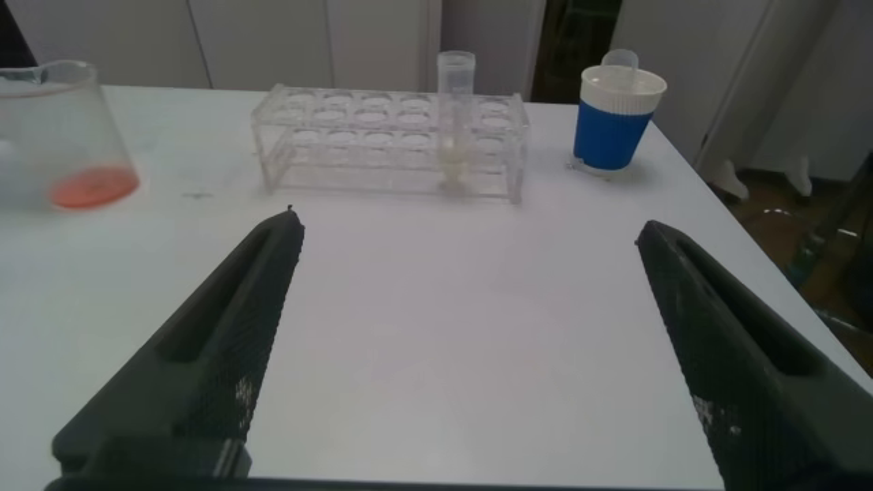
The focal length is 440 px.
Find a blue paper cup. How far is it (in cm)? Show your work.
Position in the image: (622, 89)
Edges: (613, 170), (626, 67)
Apparent size = √((626 − 613)² + (170 − 67)²) = 104 px
True size ≈ 9.8 cm
Distance from the camera = focal length × true size ÷ apparent size = 440 × 9.8 ÷ 104 = 41.5 cm
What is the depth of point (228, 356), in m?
0.080
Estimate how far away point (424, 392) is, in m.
0.261
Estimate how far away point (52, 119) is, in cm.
33.8
